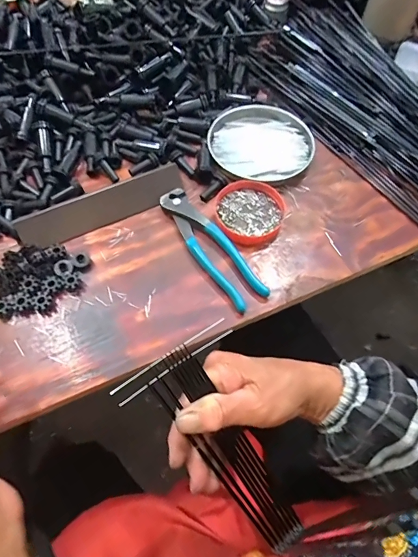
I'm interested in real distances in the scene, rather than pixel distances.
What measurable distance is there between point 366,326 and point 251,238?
0.944m

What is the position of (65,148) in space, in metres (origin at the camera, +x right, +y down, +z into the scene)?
(-0.182, -0.164, 0.475)

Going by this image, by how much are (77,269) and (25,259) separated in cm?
5.3

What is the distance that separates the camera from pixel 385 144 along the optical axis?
19.09 inches

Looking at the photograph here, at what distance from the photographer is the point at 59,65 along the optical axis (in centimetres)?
51.2

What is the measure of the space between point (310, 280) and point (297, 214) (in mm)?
90

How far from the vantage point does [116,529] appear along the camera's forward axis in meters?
0.481

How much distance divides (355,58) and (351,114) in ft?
0.280

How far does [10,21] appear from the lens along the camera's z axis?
0.544 m

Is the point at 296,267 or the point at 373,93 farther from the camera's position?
the point at 373,93

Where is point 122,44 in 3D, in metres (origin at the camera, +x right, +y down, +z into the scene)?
(-0.124, -0.335, 0.537)

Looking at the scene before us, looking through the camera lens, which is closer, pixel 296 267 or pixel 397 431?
pixel 397 431

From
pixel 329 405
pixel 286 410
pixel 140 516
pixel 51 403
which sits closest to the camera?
pixel 286 410

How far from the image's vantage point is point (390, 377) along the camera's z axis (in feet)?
1.004

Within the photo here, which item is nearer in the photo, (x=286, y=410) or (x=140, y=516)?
(x=286, y=410)

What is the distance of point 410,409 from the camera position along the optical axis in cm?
29.4

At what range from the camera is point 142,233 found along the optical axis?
431 mm

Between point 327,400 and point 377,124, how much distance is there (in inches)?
14.71

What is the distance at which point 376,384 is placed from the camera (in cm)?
30.9

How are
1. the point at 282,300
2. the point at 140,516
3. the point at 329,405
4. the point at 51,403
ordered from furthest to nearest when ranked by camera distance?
the point at 140,516
the point at 282,300
the point at 51,403
the point at 329,405

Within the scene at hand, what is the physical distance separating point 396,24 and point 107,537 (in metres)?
0.834

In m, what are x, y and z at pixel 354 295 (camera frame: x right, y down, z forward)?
(0.486, 0.058, 1.255)

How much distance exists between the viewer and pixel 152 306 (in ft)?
1.262
